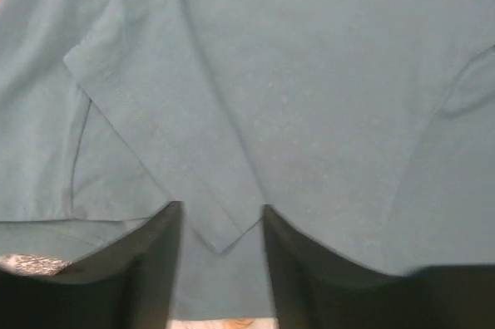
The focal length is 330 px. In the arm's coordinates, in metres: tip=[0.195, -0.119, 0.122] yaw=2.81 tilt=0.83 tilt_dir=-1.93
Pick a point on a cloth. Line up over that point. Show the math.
Cloth: pixel (324, 95)
Going straight down, the gripper lands at: (217, 187)
Offset right in the image ≈ 0.084 m
Offset up in the image ≈ 0.073 m
Image right, in the arm's axes = (cos(yaw), sin(yaw)) = (cos(2.81), sin(2.81)) = (-0.946, 0.326)
Image up, in the arm's axes = (-sin(yaw), cos(yaw)) = (-0.326, -0.946)
Move = offset right · image right + offset up · image up = 0.084 · (-0.946, 0.326) + 0.073 · (-0.326, -0.946) = (-0.103, -0.042) m
Goal = tip + move = (0.195, -0.119) + (-0.103, -0.042) = (0.092, -0.161) m
Length of the move = √((-0.103)² + (-0.042)²) = 0.111 m
Lined up before the move (within 0.02 m)? 0.111 ≥ 0.02, so no
